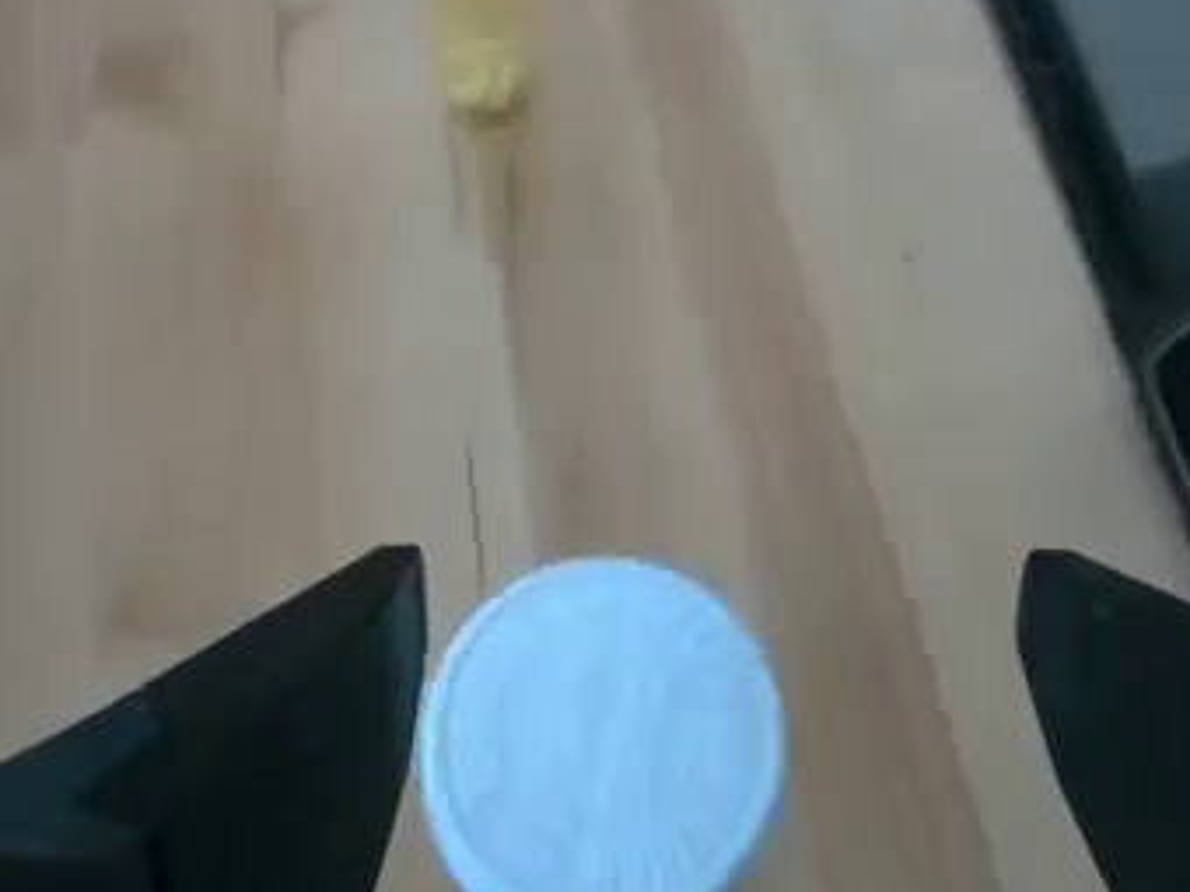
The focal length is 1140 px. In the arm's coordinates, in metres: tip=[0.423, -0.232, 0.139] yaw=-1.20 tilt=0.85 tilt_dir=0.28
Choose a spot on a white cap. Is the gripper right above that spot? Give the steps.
White cap: at (603, 743)
Going straight down, the gripper lands at: (691, 669)
Error right in the image ≈ -0.011 m
Error up in the image ≈ -0.009 m
Image right, in the arm's axes = (cos(yaw), sin(yaw)) = (cos(-1.20), sin(-1.20)) = (0.362, -0.932)
Image up, in the arm's axes = (-sin(yaw), cos(yaw)) = (0.932, 0.362)
Move = error right × image right + error up × image up = -0.011 × (0.362, -0.932) + (-0.009) × (0.932, 0.362) = (-0.012, 0.007) m
Target = tip + move = (0.423, -0.232) + (-0.012, 0.007) = (0.411, -0.225) m
Length of the move = √((-0.012)² + 0.007²) = 0.014 m
Lined up (within 0.02 m)? 0.014 < 0.02, so yes
